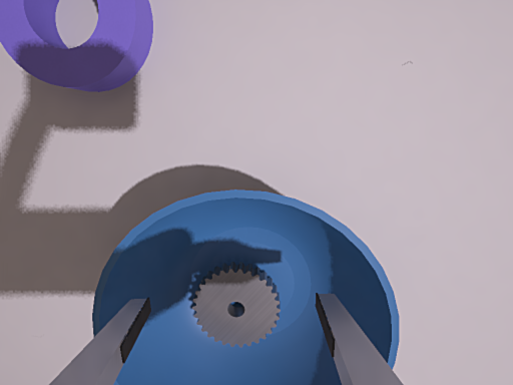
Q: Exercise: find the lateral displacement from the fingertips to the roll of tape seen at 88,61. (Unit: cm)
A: left: 6.2 cm
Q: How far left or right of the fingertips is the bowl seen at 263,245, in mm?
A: right: 14 mm
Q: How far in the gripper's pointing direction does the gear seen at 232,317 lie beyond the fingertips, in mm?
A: ~28 mm
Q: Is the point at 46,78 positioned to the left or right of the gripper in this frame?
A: left
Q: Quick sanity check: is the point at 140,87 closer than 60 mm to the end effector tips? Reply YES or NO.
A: NO
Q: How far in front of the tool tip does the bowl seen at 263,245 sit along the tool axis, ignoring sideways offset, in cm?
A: ~4.0 cm
